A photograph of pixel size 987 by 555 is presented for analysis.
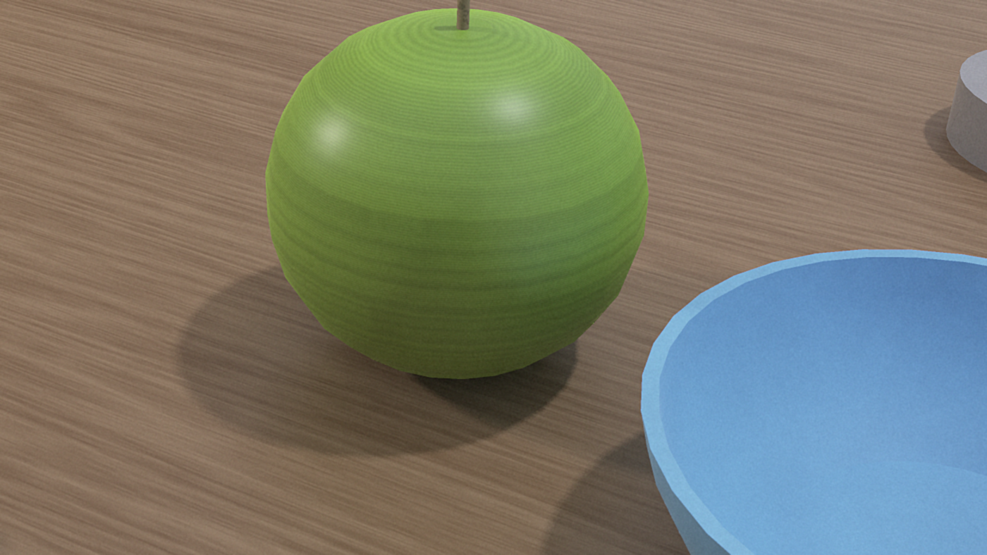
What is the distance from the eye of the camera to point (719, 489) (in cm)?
24.8

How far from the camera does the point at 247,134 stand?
39.2cm

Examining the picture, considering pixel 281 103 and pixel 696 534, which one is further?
pixel 281 103

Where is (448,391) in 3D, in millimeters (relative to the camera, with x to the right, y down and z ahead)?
(-10, 24, 291)

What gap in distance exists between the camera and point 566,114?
25.9 cm

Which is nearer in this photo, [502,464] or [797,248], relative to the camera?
[502,464]

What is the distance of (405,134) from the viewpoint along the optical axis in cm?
25.2

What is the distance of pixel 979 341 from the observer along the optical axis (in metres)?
0.276

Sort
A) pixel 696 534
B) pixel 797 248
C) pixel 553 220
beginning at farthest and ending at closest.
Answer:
pixel 797 248
pixel 553 220
pixel 696 534

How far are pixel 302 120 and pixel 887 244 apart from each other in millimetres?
166

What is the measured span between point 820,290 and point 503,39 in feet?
0.264

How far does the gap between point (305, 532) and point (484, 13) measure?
0.111 metres

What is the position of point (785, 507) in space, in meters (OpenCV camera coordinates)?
(0.055, 0.043, 0.257)

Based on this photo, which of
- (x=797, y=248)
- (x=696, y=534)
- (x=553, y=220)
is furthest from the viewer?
(x=797, y=248)

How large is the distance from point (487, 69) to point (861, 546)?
11.2 cm

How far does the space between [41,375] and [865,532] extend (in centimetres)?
17.1

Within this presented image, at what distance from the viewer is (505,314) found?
26.0 cm

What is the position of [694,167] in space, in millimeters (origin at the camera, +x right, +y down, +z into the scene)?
(57, -31, 386)

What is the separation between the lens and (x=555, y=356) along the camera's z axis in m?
0.304

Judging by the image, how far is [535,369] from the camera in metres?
0.299

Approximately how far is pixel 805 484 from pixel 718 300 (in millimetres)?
40

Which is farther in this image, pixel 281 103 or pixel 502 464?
pixel 281 103

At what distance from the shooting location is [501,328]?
0.861 feet
